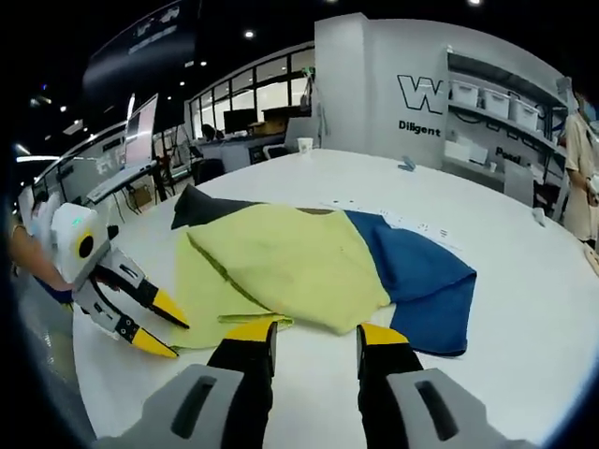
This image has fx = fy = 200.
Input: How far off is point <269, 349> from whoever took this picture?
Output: It's 7.6 cm away.
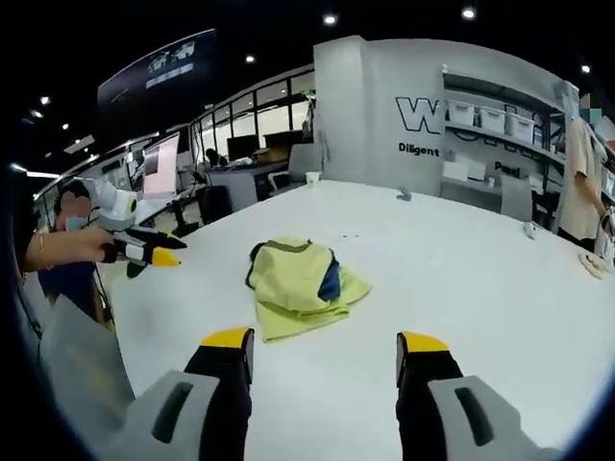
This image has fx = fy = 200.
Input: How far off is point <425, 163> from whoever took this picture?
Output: It's 220.5 cm away.
